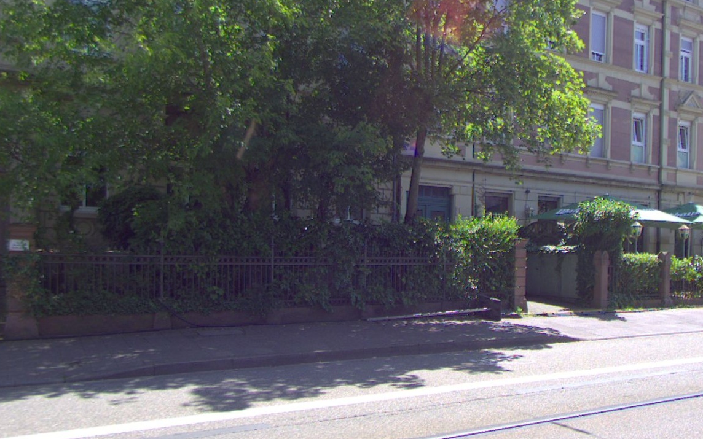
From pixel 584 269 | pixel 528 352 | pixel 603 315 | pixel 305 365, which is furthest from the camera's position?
pixel 584 269

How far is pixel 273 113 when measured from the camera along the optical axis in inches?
452

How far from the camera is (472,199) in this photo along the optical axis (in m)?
21.0

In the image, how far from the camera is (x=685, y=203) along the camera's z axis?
2245cm

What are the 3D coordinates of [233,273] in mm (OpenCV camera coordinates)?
(-2186, 963, 11273)

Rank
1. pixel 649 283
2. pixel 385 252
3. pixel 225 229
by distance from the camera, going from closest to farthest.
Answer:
pixel 225 229
pixel 385 252
pixel 649 283

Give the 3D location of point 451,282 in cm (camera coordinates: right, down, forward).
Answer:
(218, 133, 1306)

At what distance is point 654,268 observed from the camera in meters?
16.5

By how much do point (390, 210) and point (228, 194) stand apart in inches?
326

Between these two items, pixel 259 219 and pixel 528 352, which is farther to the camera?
pixel 259 219

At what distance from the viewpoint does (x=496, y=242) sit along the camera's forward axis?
45.2 ft

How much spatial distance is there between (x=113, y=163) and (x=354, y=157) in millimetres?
4165

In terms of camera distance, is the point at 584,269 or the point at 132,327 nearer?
the point at 132,327

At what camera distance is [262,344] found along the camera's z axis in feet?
30.1

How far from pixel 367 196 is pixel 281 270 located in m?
2.35

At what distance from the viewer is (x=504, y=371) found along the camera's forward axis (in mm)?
7674

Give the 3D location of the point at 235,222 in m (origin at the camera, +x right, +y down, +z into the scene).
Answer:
(-2.10, 0.06, 11.06)

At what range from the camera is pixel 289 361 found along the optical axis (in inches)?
334

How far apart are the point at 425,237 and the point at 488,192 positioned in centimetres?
936

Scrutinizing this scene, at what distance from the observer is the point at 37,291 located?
942 centimetres

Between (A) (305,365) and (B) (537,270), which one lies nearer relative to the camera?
(A) (305,365)

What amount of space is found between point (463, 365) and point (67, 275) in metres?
6.18

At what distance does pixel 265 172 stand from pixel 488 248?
5378 millimetres
